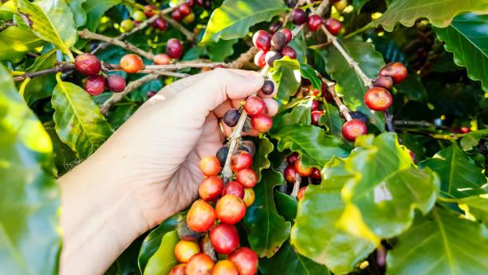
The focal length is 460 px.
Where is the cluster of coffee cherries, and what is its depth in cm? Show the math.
Position in the image: (253, 110)
Endpoints: (229, 126), (273, 90)
Size in pixels = √((273 - 229)² + (126 - 90)²) = 57 px
Actual size ≈ 4.1 cm
Depth = focal length · actual size / size in pixels = 460 · 4.1 / 57 = 33.1 cm
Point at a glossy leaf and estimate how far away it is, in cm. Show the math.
Position in the image: (266, 217)
Endpoints: (265, 256), (267, 169)
Size in pixels = √((267 - 265)² + (256 - 169)²) = 87 px
Actual size ≈ 5.9 cm
Depth = focal length · actual size / size in pixels = 460 · 5.9 / 87 = 31.2 cm
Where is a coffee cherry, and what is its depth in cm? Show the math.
Position in the image: (201, 216)
Endpoints: (196, 231), (205, 201)
Size in pixels = √((205 - 196)² + (231 - 201)²) = 31 px
Actual size ≈ 1.8 cm
Depth = focal length · actual size / size in pixels = 460 · 1.8 / 31 = 26.7 cm
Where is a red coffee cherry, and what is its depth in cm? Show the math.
Position in the image: (224, 238)
Endpoints: (217, 225), (231, 251)
Size in pixels = √((231 - 217)² + (251 - 225)²) = 30 px
Actual size ≈ 1.7 cm
Depth = focal length · actual size / size in pixels = 460 · 1.7 / 30 = 26.1 cm
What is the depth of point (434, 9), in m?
0.32
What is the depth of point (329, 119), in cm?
37.7
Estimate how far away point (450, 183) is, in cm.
32.1
